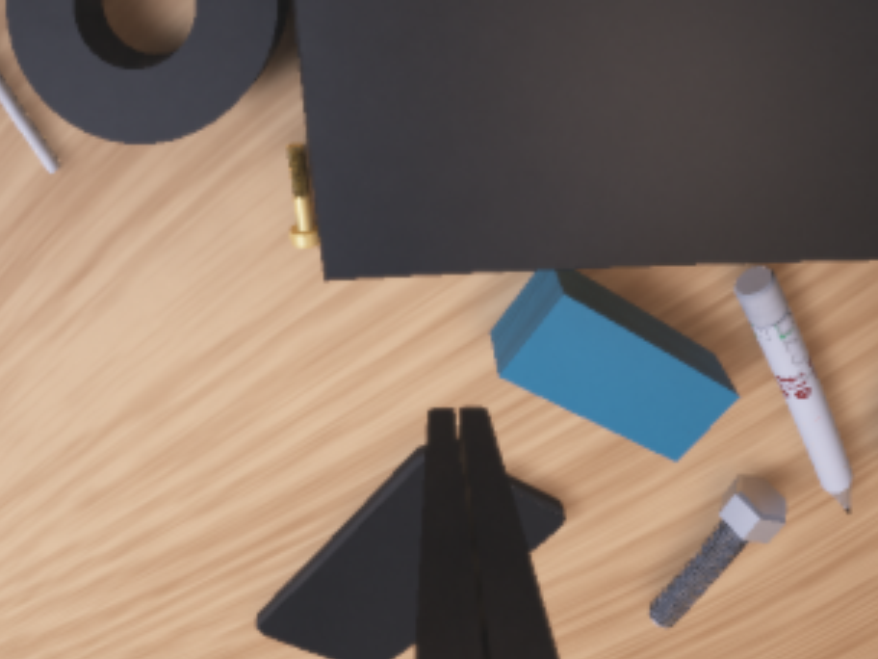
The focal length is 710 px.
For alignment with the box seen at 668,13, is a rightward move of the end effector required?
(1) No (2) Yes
(2)
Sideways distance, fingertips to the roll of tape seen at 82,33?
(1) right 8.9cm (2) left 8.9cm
(2)
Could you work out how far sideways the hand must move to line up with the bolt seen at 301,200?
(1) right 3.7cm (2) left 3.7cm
(2)
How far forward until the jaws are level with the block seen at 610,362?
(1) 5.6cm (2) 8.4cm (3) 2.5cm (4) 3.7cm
(1)
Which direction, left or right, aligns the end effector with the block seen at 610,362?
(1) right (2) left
(1)
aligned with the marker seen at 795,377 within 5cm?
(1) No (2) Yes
(1)
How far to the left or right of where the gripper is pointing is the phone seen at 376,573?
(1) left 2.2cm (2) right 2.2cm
(1)
